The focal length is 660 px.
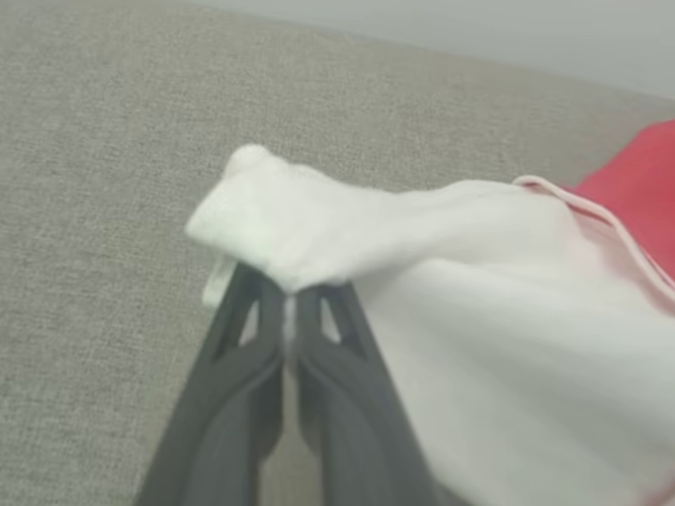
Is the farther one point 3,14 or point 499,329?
point 3,14

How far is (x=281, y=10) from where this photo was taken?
555mm

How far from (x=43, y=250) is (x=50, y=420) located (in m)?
0.066

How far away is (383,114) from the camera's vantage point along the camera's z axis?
329 millimetres

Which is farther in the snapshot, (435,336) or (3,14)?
(3,14)

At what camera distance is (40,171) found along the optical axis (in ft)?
0.819

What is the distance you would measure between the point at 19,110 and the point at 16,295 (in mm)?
104

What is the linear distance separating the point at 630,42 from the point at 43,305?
0.543 m

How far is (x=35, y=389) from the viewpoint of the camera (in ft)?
0.626

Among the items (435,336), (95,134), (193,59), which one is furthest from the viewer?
(193,59)

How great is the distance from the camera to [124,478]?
0.180 m

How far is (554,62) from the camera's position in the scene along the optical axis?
584 millimetres

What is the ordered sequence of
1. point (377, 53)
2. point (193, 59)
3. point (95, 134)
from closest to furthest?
1. point (95, 134)
2. point (193, 59)
3. point (377, 53)

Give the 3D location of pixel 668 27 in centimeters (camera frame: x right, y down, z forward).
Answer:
(28.5, -19.5, 55.9)

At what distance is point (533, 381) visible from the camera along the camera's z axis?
0.117 metres

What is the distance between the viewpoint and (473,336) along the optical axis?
0.374 feet

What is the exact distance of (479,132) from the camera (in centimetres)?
33.2

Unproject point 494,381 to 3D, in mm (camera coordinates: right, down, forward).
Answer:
(27, 23, 118)

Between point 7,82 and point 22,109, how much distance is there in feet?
0.075

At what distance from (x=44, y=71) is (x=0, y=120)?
43 mm

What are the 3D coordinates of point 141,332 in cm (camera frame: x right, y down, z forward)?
(-6.3, 2.5, 21.0)

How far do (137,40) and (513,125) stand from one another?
0.204 m

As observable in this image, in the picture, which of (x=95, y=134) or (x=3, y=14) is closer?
(x=95, y=134)
